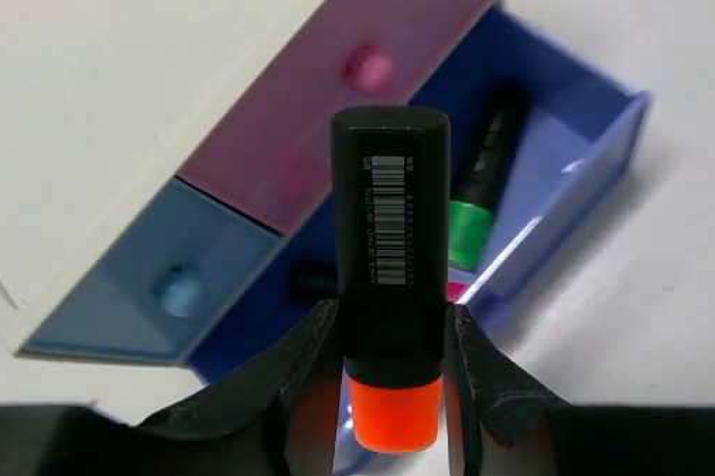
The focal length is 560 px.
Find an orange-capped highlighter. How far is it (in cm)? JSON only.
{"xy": [389, 150], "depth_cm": 11.3}
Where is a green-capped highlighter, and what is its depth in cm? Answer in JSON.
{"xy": [476, 191], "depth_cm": 29.7}
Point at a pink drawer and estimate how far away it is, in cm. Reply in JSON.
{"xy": [373, 43], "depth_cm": 21.3}
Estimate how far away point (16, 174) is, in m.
0.20
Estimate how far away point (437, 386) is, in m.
0.14
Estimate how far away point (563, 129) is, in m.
0.31
